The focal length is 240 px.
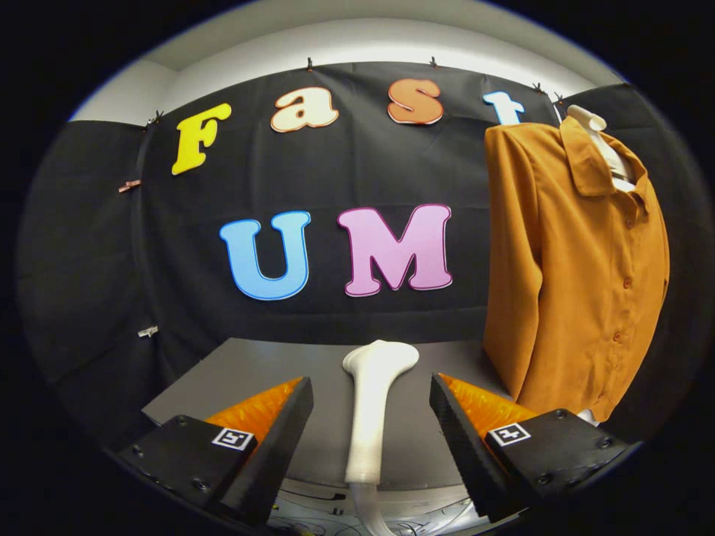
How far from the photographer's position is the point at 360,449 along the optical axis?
17.6cm

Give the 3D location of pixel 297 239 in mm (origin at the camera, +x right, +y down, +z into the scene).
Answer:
(-198, -109, 784)

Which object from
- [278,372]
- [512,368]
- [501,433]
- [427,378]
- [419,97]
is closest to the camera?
[501,433]

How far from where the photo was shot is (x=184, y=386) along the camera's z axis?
0.299 meters

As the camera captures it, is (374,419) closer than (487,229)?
Yes

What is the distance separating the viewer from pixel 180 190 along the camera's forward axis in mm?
735

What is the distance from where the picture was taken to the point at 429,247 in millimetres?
759

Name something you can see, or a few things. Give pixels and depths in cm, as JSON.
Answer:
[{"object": "orange shirt", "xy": [570, 260], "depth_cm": 20.8}, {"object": "grey table", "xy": [277, 365], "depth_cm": 39.8}, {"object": "white garment steamer", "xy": [373, 406], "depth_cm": 23.9}]

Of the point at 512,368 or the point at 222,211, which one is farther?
the point at 222,211

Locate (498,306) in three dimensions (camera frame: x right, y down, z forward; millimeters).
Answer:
(191, 58, 288)

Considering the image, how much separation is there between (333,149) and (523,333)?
77.5 centimetres

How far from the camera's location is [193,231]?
784 millimetres

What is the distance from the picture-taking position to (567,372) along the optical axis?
0.216 m

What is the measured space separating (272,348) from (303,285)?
0.377m

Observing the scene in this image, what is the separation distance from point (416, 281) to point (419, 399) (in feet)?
1.782

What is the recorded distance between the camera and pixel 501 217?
0.248 meters

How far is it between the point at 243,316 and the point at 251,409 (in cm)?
87.2

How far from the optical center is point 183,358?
3.033 feet
